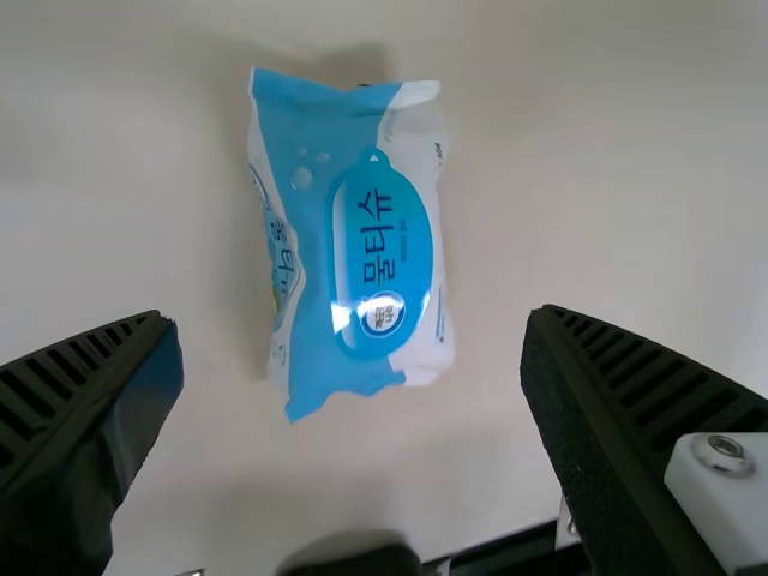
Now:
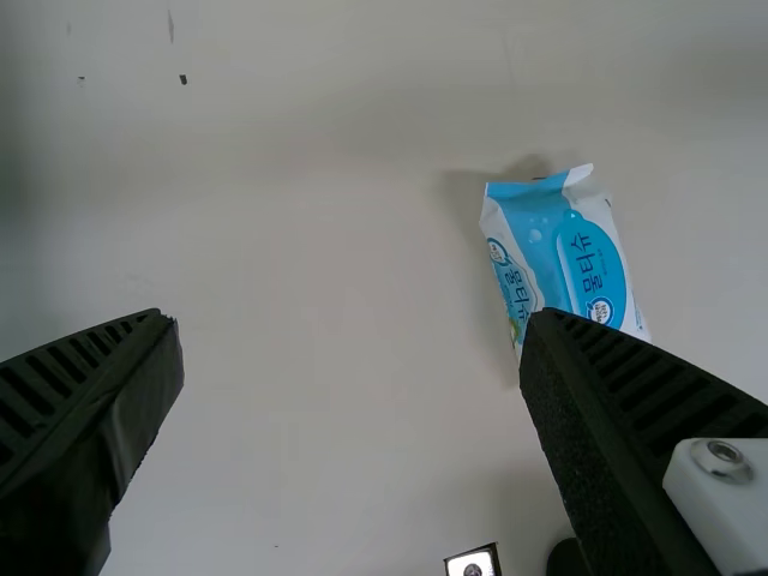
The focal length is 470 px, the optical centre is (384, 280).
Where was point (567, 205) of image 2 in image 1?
[371, 140]
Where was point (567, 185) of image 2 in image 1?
[393, 106]
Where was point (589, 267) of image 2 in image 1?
[380, 245]
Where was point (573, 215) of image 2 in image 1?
[374, 158]
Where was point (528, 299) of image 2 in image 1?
[293, 269]
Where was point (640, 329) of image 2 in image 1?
[440, 342]
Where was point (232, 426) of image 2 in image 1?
out of view
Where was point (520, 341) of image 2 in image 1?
[278, 321]
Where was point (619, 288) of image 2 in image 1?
[420, 283]
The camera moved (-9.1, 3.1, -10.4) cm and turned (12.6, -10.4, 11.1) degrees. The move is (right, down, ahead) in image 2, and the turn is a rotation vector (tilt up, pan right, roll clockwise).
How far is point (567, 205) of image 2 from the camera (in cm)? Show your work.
In image 1: (371, 140)
Lens distortion: small
Without the rotation = (371, 140) rotated by (-12.6, 10.4, -11.1) degrees = (439, 243)
Disparity in x = 439 - 567 = -128 px
Pixels from centre = 439 - 384 = 55 px
Depth = (focal length · move right - pixels from centre · move ahead) / disparity = (470 · (-9.1) - 55 · (-10.4)) / (-128) = (-4277 - (-572)) / (-128) = -3705 / (-128) = 28.9 cm
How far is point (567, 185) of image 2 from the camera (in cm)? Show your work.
In image 1: (393, 106)
Lens distortion: small
Without the rotation = (393, 106) rotated by (-12.6, 10.4, -11.1) degrees = (454, 208)
Disparity in x = 454 - 567 = -113 px
Pixels from centre = 454 - 384 = 70 px
Depth = (focal length · move right - pixels from centre · move ahead) / disparity = (470 · (-9.1) - 70 · (-10.4)) / (-113) = (-4277 - (-728)) / (-113) = -3549 / (-113) = 31.4 cm
